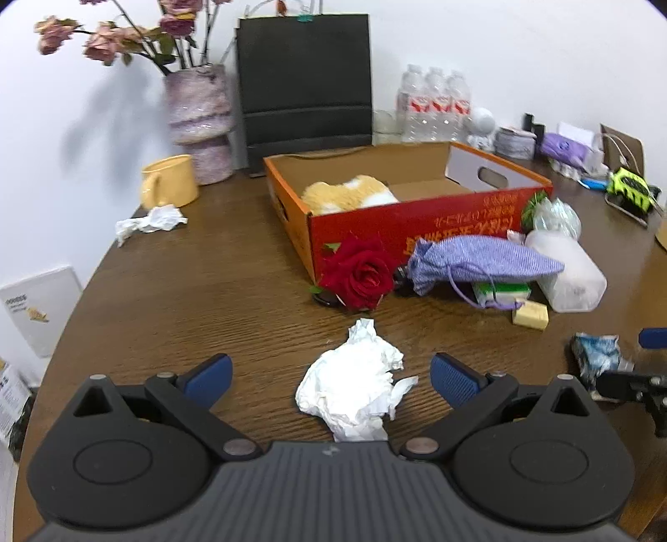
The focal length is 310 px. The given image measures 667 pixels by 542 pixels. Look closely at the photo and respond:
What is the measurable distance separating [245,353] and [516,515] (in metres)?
0.21

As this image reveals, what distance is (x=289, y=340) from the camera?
23.1cm

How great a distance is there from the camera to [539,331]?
0.22m

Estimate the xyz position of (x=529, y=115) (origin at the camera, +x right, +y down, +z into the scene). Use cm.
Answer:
(61.9, -51.3, 73.3)

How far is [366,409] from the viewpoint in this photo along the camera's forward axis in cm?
15.1

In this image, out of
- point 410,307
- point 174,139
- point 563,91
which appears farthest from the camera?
point 563,91

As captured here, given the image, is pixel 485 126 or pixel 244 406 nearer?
pixel 244 406

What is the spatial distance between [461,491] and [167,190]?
54.2 cm

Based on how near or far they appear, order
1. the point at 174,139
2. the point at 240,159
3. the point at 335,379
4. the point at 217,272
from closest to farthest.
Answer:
1. the point at 335,379
2. the point at 217,272
3. the point at 174,139
4. the point at 240,159

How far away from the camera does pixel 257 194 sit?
1.628 ft

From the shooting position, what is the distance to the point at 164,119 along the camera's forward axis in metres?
0.56

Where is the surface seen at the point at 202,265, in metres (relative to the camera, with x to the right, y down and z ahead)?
(-0.143, -0.014, 0.324)

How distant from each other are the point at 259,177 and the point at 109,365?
457mm

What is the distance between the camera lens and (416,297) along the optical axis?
0.865 feet

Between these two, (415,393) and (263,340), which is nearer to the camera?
(415,393)

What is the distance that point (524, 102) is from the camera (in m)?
0.72

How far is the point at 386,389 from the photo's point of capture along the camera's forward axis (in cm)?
16.0

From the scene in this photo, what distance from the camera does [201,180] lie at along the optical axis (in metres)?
0.56

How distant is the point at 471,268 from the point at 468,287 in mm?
57

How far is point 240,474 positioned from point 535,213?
1.271 feet

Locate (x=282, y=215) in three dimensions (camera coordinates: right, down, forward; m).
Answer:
(-0.060, -0.076, 0.363)

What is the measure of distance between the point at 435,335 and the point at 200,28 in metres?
0.72

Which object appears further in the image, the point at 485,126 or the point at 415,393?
the point at 485,126
